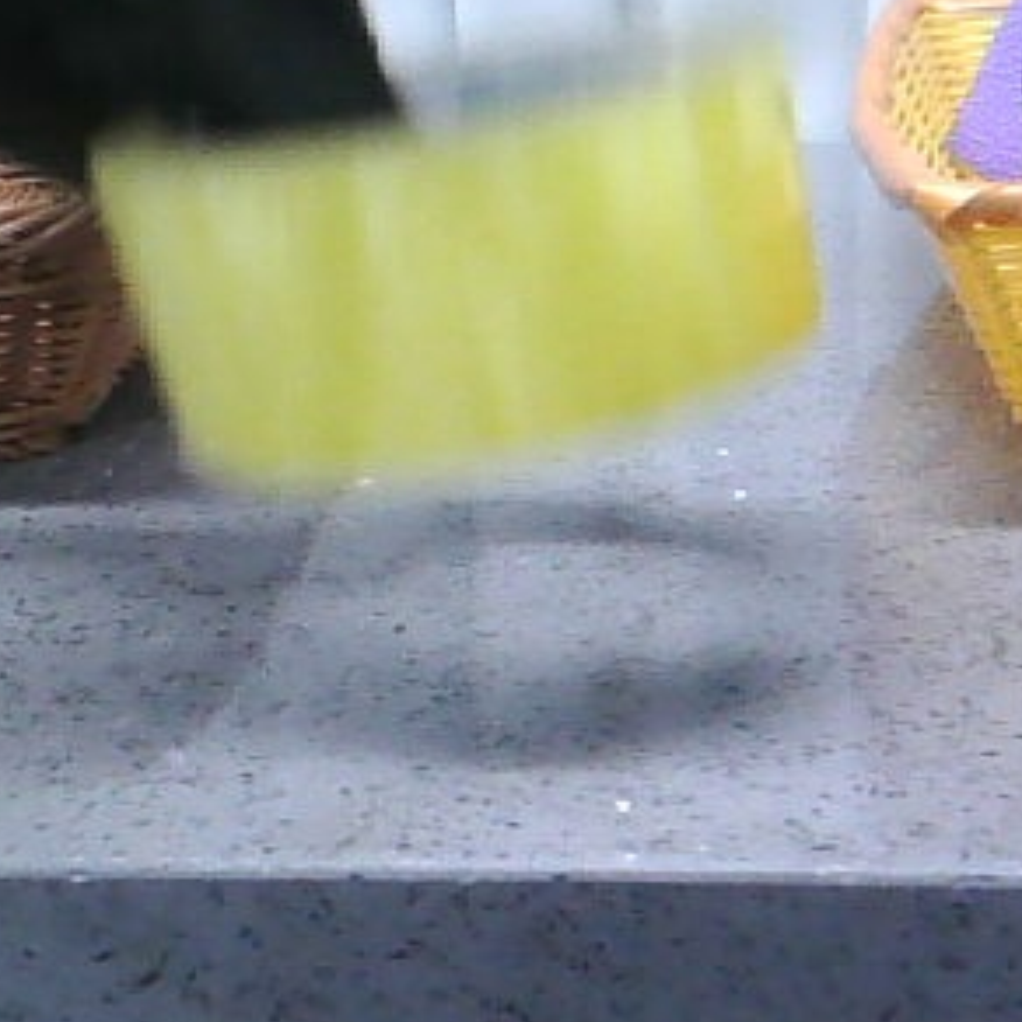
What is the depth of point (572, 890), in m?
0.252
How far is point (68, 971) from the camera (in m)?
0.259
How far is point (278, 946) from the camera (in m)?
0.256
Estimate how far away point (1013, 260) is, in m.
0.343
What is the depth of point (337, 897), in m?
0.253
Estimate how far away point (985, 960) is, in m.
0.255
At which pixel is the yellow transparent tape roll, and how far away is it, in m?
(397, 299), 0.232 m
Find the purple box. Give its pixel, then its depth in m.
(992, 141), 0.580 m
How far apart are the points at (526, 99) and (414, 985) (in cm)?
15.9
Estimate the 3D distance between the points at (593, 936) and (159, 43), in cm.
14.2
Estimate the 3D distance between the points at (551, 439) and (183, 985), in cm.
10.0
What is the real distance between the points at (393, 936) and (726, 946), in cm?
4.9
